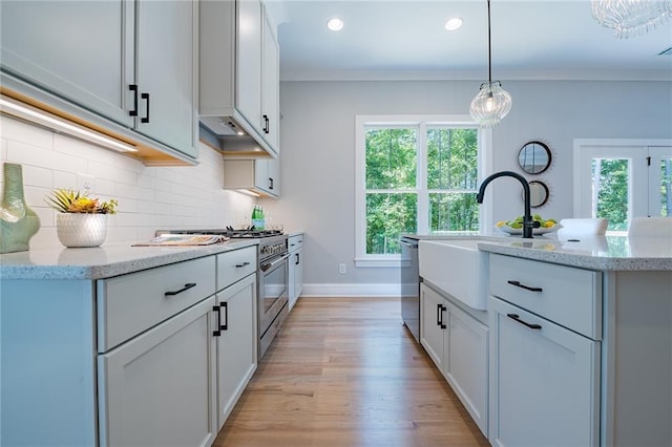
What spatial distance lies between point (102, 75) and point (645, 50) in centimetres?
549

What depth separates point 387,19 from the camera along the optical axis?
310 cm

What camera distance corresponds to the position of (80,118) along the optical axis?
99cm

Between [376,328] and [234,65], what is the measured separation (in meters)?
2.36

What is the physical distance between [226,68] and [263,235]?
1.11 metres

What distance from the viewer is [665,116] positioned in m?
4.24

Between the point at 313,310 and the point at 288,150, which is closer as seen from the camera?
the point at 313,310

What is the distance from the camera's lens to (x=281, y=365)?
2.12m

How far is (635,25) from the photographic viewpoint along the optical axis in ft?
6.80

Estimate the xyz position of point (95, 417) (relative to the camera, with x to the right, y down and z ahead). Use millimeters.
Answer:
(-539, 434, 700)

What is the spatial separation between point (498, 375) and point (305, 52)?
3717mm

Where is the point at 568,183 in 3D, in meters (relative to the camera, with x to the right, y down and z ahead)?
(3.13, -0.54, 4.21)

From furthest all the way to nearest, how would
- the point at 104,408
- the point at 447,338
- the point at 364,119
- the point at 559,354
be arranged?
the point at 364,119 → the point at 447,338 → the point at 559,354 → the point at 104,408

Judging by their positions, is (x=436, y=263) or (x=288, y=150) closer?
(x=436, y=263)

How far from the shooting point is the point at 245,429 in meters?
1.49

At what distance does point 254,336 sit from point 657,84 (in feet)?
19.7

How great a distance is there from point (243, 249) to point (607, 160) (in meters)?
5.03

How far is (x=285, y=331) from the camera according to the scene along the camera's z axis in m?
2.79

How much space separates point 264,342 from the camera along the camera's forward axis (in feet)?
6.62

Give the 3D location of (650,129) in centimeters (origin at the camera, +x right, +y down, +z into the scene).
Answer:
(427, -128, 425)

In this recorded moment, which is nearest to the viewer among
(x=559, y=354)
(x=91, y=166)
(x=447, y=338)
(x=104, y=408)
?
(x=104, y=408)

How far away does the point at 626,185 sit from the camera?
4.27 meters
